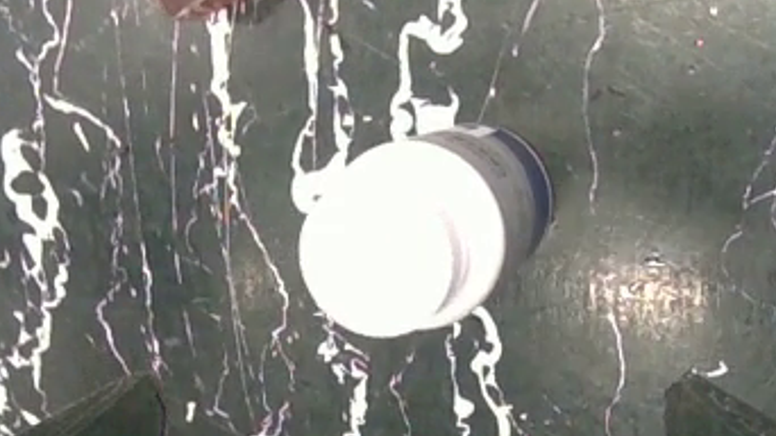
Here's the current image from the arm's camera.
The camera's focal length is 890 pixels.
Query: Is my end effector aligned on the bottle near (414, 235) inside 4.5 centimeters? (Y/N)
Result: Y
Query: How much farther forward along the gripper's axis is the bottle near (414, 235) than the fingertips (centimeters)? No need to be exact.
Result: It's 6 centimeters.
